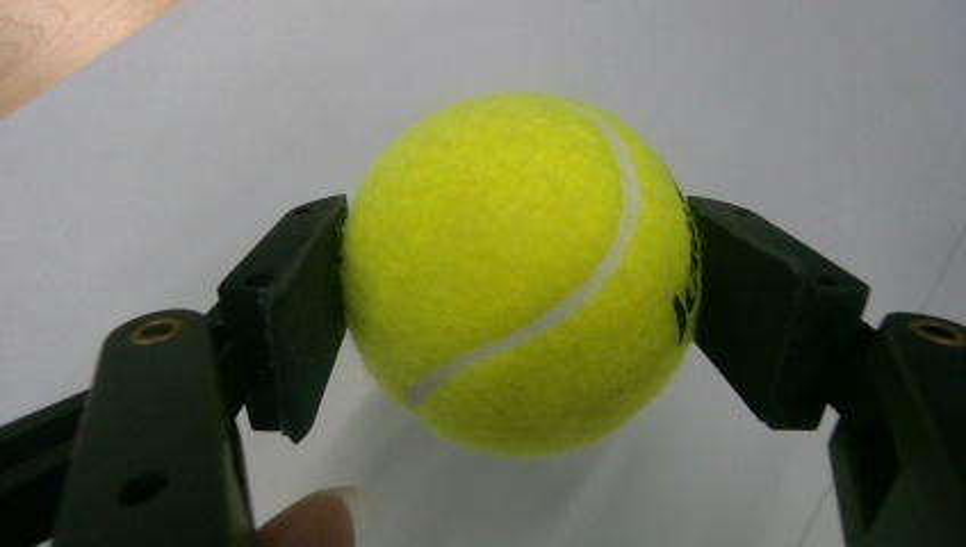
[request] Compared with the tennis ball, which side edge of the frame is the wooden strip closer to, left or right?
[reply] left
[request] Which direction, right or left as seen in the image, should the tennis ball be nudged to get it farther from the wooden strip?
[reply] right
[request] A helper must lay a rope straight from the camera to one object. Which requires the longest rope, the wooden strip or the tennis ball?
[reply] the wooden strip
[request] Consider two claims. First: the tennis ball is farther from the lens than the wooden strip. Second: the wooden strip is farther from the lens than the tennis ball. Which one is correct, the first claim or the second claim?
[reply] the second claim
